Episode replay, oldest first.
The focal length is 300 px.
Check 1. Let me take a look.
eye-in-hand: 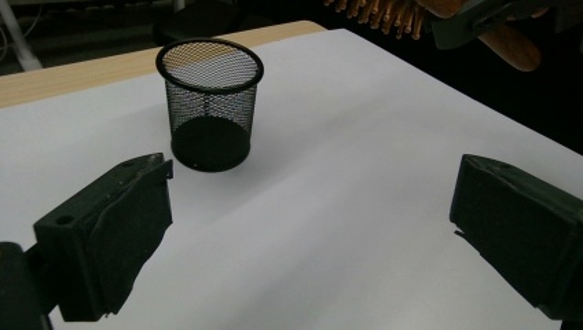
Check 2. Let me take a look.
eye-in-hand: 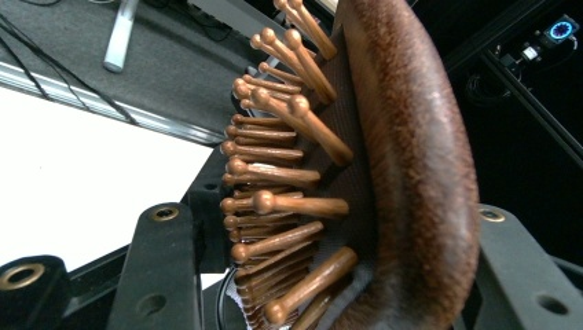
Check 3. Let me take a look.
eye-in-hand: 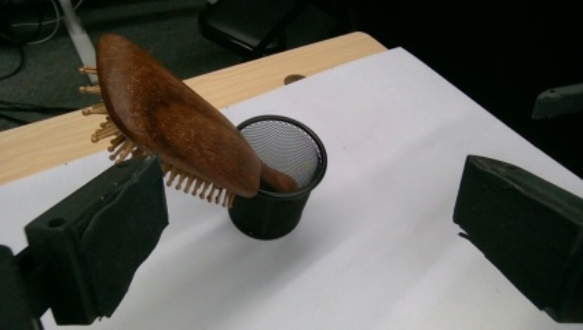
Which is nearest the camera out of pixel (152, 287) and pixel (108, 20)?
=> Pixel (152, 287) is the nearer one.
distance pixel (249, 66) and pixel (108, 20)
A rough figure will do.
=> I get 1441 mm.
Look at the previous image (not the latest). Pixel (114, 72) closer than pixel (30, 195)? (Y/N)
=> N
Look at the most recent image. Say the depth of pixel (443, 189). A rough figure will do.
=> It's about 397 mm away.
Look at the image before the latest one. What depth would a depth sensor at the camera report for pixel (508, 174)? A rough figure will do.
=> Somewhere near 1096 mm.
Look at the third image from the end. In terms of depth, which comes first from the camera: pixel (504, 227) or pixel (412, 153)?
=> The nearer one is pixel (504, 227).
